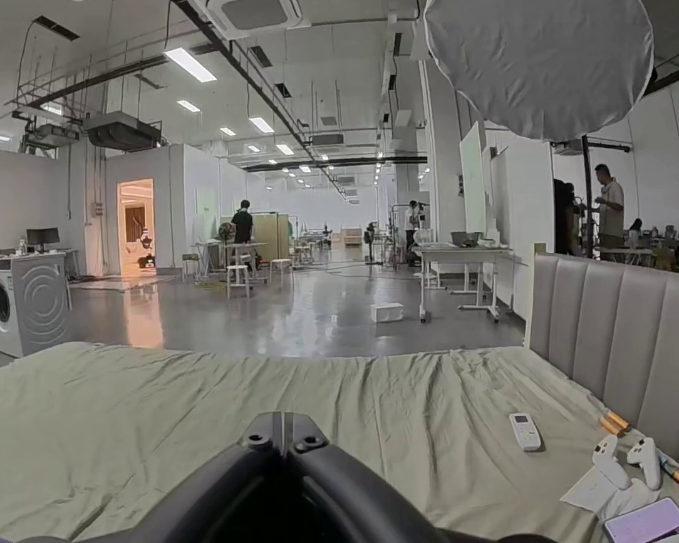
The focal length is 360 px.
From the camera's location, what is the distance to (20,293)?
1.966 meters

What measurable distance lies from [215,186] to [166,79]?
2.892 metres

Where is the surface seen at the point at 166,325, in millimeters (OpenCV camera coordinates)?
(-1871, 603, 3542)

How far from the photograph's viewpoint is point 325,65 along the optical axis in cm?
755.4

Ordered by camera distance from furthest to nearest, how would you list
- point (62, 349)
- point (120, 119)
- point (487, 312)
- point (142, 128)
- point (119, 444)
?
point (142, 128) → point (120, 119) → point (487, 312) → point (62, 349) → point (119, 444)

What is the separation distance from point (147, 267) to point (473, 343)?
284.68 inches

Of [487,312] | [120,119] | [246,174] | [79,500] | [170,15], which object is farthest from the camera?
[246,174]

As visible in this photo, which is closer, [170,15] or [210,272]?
[170,15]

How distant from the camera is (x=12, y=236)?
518.8 cm

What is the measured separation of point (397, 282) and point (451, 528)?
5.647 m

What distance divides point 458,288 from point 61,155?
29.487 feet

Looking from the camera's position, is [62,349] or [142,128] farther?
[142,128]

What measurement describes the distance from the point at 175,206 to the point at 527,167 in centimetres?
680.8

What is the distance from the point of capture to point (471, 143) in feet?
13.724

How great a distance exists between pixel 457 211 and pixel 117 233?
7.283 m

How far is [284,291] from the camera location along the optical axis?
545.4cm

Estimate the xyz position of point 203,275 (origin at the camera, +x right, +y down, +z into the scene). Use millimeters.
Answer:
(-2663, 92, 6617)

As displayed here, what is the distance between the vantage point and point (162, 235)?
7.224 meters

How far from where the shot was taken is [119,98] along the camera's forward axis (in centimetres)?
643.4

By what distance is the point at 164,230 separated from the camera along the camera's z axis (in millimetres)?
7208

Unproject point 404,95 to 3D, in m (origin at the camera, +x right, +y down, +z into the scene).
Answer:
(1.591, -3.951, 7.408)

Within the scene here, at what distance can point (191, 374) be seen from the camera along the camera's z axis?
1.046m

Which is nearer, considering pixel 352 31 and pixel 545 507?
pixel 545 507
